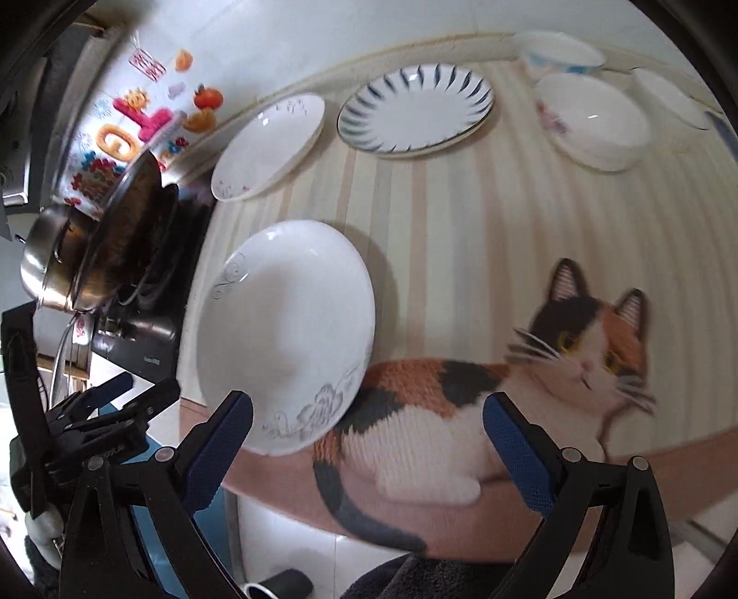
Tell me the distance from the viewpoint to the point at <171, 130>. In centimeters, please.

The point at <171, 130> lies at roughly 38.0 cm from the camera.

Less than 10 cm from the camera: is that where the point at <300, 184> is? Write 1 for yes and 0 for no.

0

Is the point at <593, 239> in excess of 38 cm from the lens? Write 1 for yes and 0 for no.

0

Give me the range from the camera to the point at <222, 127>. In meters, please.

Measured from the camera, the point at <222, 127> is 0.401 m away.

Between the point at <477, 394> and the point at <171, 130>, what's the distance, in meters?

A straight line from the point at <477, 394> to the point at <171, 130> would be 0.654 m long.

